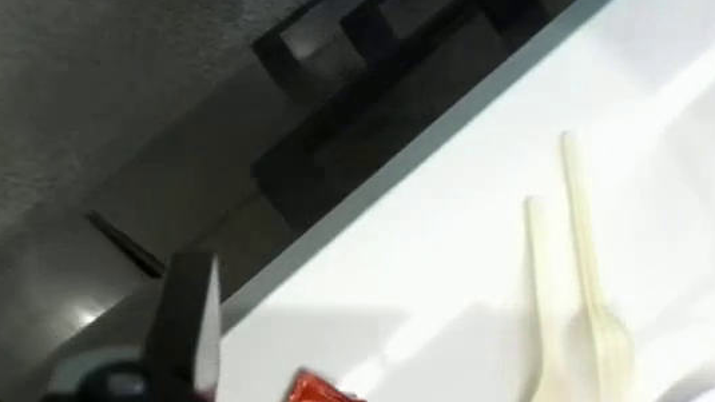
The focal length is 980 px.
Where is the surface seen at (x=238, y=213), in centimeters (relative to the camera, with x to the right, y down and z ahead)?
(-8.2, 0.8, 66.5)

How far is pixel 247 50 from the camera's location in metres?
1.301

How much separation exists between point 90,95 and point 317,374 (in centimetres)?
86.1

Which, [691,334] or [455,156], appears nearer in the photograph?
[455,156]

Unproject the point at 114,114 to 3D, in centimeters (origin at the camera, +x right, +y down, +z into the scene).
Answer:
(-31.7, -11.3, 125.7)

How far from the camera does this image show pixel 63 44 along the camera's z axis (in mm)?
1227

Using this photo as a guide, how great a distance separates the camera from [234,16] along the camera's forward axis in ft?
4.235

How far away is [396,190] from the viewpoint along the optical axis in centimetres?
48.7

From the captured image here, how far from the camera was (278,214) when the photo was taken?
59.7cm

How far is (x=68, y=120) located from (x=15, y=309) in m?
0.250

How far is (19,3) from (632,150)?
2.982 ft

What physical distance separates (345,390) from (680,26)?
0.266m

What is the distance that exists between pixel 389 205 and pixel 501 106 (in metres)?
0.079

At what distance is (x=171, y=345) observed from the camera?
127mm

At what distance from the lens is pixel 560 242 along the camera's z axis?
522 millimetres

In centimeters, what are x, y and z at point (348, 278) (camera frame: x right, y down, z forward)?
(-0.5, 3.8, 48.2)

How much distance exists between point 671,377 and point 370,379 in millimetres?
179

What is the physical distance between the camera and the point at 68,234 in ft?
4.104

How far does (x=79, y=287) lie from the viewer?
1258 mm

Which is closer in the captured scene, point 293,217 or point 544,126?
point 544,126
